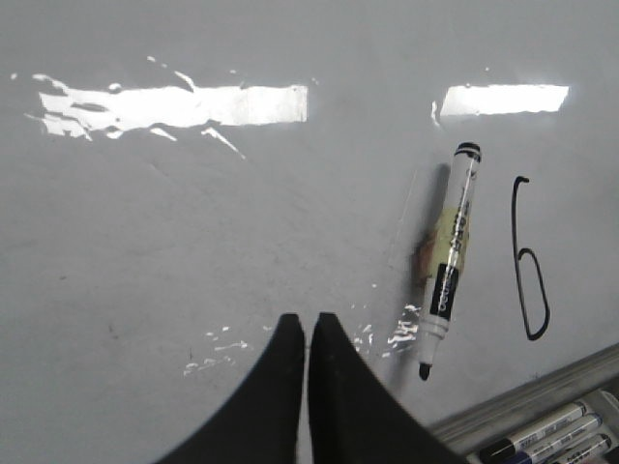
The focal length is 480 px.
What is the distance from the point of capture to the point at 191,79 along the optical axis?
0.239m

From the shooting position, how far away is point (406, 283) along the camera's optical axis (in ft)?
0.881

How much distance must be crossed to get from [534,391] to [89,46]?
0.997 ft

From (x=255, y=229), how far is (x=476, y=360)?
15.0 cm

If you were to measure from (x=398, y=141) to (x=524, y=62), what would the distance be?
13.5 centimetres

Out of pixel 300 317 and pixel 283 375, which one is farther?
pixel 300 317

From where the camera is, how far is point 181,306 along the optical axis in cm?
21.6

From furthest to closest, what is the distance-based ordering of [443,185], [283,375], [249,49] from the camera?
[443,185] > [249,49] > [283,375]

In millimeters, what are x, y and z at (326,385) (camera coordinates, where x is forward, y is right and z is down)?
(83, 3, 30)

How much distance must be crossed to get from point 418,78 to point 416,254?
112 millimetres

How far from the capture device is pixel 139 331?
207 millimetres

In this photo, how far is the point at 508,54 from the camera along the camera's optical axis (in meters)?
0.341

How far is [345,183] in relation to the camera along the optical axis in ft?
0.870

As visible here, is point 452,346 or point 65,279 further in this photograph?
point 452,346

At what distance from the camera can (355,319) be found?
0.252 meters

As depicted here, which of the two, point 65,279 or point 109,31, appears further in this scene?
point 109,31

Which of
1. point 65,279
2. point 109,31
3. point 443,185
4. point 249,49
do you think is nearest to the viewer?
point 65,279

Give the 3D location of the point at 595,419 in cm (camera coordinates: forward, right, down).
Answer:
(49.4, 29.3, 21.2)

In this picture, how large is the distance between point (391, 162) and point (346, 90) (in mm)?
50

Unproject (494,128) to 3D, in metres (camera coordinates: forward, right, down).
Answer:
(0.321, 0.124, -0.057)

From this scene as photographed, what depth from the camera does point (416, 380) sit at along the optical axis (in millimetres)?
259

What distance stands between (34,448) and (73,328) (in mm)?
46

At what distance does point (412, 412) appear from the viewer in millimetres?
254
